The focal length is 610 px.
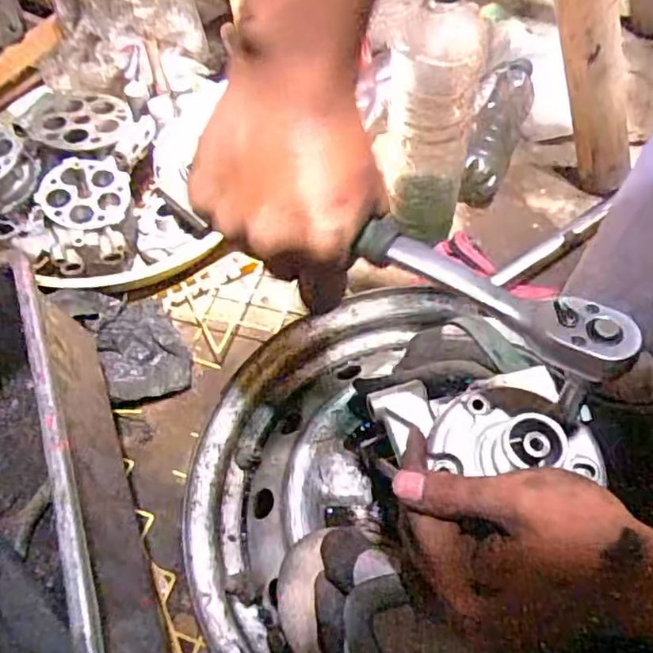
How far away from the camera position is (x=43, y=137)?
2.239 ft

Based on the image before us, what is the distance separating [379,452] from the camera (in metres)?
0.47

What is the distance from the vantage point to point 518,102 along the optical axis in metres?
0.80

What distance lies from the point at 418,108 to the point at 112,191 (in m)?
0.34

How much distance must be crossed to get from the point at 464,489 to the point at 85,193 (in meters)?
0.53

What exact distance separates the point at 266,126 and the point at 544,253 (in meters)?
0.51

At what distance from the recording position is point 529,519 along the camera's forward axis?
10.18 inches

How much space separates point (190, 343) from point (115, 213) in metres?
0.16

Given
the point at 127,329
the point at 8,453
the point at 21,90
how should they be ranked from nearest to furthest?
the point at 8,453 < the point at 127,329 < the point at 21,90

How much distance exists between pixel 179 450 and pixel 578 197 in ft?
1.88

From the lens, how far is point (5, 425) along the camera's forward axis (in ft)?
1.90

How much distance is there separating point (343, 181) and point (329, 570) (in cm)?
23.5

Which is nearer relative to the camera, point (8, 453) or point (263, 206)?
point (263, 206)

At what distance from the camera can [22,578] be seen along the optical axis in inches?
19.52

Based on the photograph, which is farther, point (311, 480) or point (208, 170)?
point (311, 480)

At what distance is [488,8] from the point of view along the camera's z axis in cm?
90.4

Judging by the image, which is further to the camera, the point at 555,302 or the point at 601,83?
the point at 601,83

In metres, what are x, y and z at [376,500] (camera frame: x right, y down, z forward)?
(0.037, 0.129, 0.455)

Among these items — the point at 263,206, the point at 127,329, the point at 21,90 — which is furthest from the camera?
the point at 21,90

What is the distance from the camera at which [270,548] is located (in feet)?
1.45

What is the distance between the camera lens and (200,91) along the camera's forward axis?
793 millimetres

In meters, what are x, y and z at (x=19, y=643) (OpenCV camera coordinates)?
(-0.240, 0.247, 0.478)

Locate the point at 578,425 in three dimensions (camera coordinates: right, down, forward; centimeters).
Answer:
(13.1, 5.2, 31.6)
